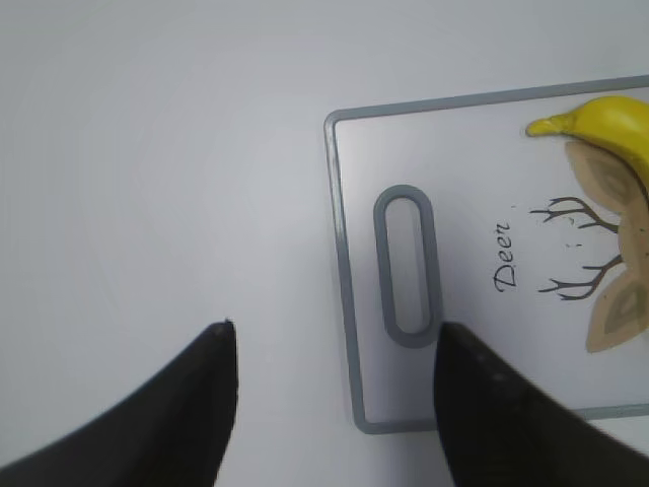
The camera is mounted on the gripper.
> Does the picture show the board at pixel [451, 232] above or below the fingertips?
above
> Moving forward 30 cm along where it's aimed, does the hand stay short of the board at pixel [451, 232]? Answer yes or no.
no
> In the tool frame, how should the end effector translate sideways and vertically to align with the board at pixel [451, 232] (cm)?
right 8.2, then down 5.0
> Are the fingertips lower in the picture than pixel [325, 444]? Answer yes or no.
no
